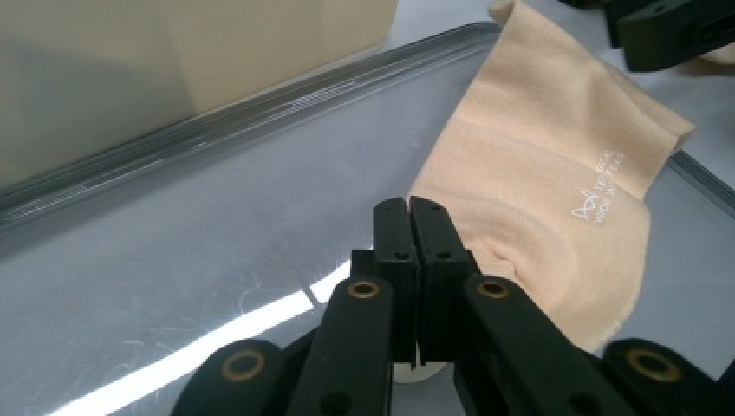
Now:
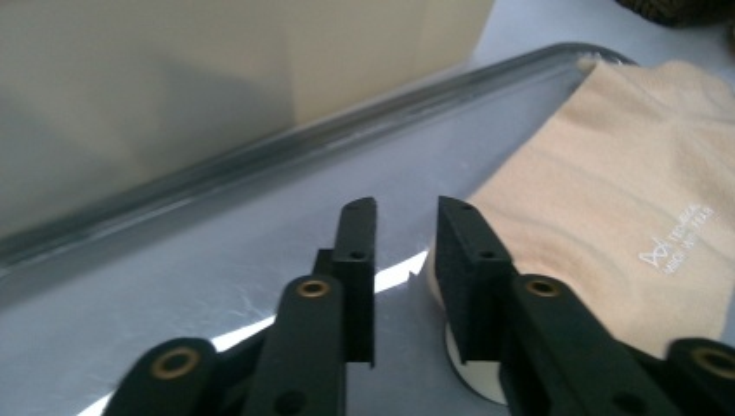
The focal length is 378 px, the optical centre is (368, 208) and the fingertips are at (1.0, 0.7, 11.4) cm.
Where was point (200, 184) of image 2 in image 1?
[88, 179]
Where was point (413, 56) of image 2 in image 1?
[319, 38]
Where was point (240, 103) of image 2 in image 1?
[121, 91]
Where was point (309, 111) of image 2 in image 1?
[209, 98]
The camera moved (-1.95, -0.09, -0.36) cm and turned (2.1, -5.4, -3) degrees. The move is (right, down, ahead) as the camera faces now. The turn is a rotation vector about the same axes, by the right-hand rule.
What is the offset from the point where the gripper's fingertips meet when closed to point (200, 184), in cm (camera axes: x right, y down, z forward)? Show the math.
Match in image 1: (88, 179)
Lens distortion: small
With the camera's turn undone = (88, 179) rotated by (-2.1, 5.4, 3) degrees = (142, 181)
Disparity in x = 142 - 200 = -58 px
Pixels from centre = 142 - 368 = -226 px
Depth = (focal length * move right - pixels from centre * move ahead) / disparity = (378 * (-1.95) - (-226) * (-0.36)) / (-58) = (-737.1 - 81.36) / (-58) = -818.46 / (-58) = 14.1 cm
Right of the camera = (x - centre x) * depth / focal length = (200 - 368) * 14.1 / 378 = -6.3 cm
Down from the camera = (y - centre y) * depth / focal length = (184 - 208) * 14.1 / 378 = -0.9 cm
Offset = (right, down, depth) - fingertips = (-6.3, -0.9, 14.1) - (1.0, 0.7, 11.4) = (-7.3, -1.6, 2.7) cm
Between the fingers? no
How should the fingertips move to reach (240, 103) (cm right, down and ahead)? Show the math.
Match in image 1: (121, 91)
Lens distortion: small
With the camera's turn undone = (121, 91) rotated by (-2.1, 5.4, 3) degrees = (177, 101)
Disparity in x = 177 - 240 = -63 px
Pixels from centre = 177 - 368 = -191 px
Depth = (focal length * move right - pixels from centre * move ahead) / disparity = (378 * (-1.95) - (-191) * (-0.36)) / (-63) = (-737.1 - 68.76) / (-63) = -805.86 / (-63) = 12.8 cm
Right of the camera = (x - centre x) * depth / focal length = (240 - 368) * 12.8 / 378 = -4.3 cm
Down from the camera = (y - centre y) * depth / focal length = (103 - 208) * 12.8 / 378 = -3.6 cm
Offset = (right, down, depth) - fingertips = (-4.3, -3.6, 12.8) - (1.0, 0.7, 11.4) = (-5.3, -4.3, 1.4) cm
Between the fingers? no
